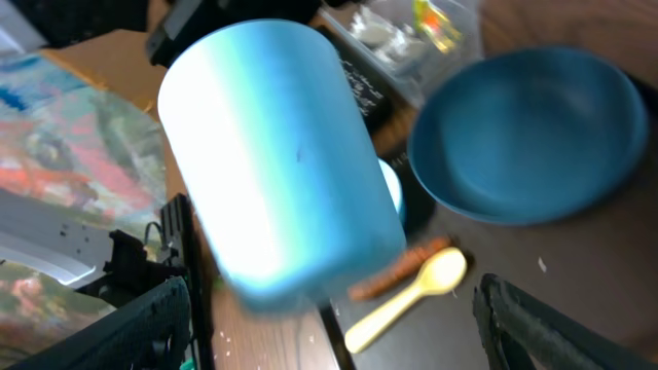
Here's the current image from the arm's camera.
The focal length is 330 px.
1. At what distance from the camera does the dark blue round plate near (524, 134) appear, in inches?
Approximately 14.3 in.
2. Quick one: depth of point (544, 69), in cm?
I'd say 35.3 cm.
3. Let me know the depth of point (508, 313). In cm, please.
Close to 7.9 cm.
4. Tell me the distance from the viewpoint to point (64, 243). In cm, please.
Point (64, 243) sits about 39.2 cm away.
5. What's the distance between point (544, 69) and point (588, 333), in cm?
Best guess: 37.6 cm.
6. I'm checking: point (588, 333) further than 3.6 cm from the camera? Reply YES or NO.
YES
